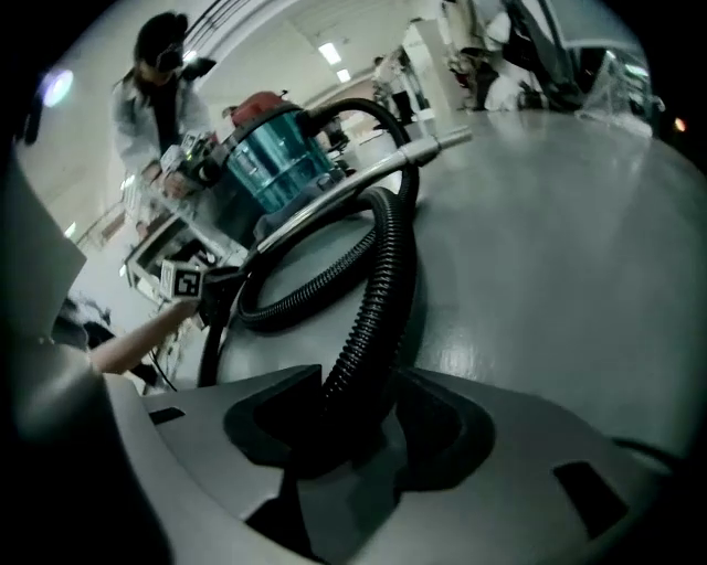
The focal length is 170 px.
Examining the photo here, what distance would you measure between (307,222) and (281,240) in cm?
8.3

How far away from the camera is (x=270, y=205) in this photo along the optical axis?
0.453 metres

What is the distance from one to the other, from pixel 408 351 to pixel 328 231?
0.329 metres

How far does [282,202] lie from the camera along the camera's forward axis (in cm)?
44.4

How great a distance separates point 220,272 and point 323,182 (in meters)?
0.365

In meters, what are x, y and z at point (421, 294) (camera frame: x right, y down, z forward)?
(0.066, 0.007, 0.172)

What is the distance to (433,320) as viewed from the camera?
0.149m

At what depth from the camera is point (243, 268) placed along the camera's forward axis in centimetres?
38.7

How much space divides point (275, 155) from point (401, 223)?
0.439 meters

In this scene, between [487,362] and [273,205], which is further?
[273,205]

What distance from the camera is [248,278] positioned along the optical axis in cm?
39.6

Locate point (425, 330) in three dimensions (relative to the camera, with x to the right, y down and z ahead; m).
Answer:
(0.062, 0.040, 0.147)

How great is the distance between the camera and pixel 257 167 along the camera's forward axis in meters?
0.369

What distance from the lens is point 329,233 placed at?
1.222 feet

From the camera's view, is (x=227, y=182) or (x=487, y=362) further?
(x=227, y=182)

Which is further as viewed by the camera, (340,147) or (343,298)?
(340,147)

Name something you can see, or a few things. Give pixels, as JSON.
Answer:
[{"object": "ribbed hose", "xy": [380, 288]}, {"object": "floor", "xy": [552, 220]}]

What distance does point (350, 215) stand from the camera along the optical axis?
38.2 centimetres
